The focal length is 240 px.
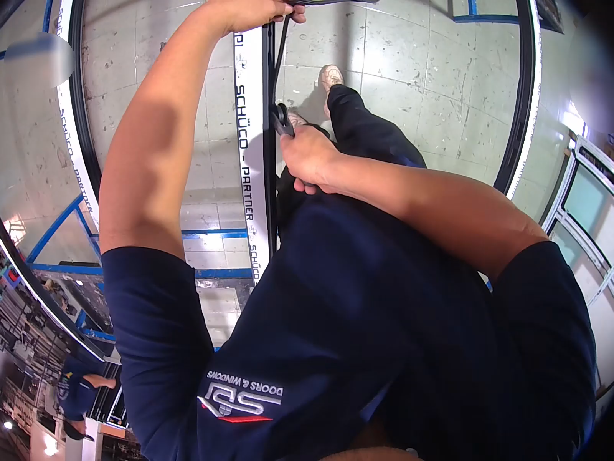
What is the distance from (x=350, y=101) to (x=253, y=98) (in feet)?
2.315

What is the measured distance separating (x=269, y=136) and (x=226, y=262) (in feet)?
4.965

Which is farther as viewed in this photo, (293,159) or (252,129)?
(252,129)

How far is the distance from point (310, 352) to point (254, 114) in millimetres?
355

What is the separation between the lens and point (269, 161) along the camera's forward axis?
1.374 ft

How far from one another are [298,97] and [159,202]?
1.114 metres

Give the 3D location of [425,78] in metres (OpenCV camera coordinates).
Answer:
(0.724, -0.898, 1.062)

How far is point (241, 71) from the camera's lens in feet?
0.990

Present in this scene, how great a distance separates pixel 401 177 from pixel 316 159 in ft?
0.347

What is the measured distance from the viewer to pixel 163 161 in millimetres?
177

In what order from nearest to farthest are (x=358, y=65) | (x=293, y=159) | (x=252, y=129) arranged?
(x=293, y=159) < (x=252, y=129) < (x=358, y=65)

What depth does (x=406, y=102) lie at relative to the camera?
3.820ft

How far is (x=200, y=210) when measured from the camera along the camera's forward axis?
4.671 ft

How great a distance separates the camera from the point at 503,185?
0.540m

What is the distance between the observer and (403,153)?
0.474 meters

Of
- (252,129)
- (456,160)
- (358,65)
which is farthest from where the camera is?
(456,160)

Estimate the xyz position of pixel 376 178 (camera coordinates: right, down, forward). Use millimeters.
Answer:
(78, -57, 250)

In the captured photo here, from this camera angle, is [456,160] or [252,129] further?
[456,160]

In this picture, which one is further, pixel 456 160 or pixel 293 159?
pixel 456 160

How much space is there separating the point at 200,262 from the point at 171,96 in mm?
1715

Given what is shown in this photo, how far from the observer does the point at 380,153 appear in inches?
19.04

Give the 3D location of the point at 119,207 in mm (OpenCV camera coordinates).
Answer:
(-163, -22, 158)

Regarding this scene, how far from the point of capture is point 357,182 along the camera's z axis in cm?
26.4
